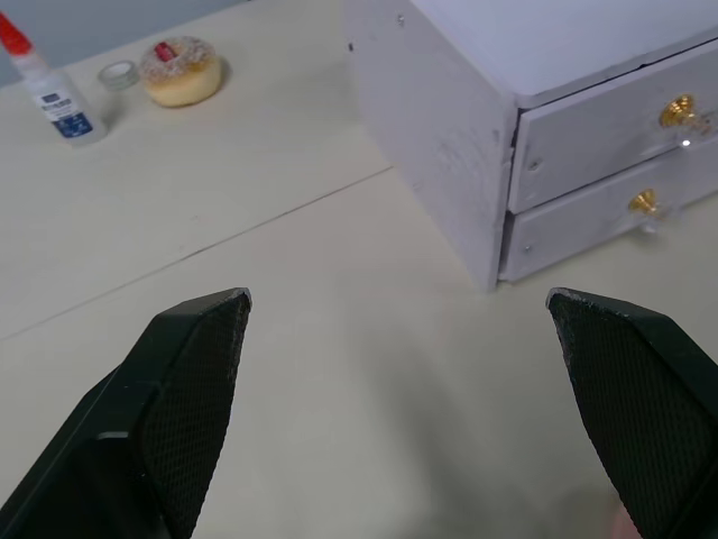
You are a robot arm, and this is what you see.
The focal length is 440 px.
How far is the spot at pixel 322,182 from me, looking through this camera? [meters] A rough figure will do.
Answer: 0.33 meters
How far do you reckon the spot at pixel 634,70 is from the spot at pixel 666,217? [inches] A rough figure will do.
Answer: 5 inches
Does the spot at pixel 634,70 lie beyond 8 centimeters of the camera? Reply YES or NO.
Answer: YES
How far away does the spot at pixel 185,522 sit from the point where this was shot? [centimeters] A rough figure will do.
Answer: 7 centimeters
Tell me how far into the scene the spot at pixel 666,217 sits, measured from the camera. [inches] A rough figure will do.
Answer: 10 inches
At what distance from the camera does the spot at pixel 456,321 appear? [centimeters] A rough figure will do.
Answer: 24 centimeters
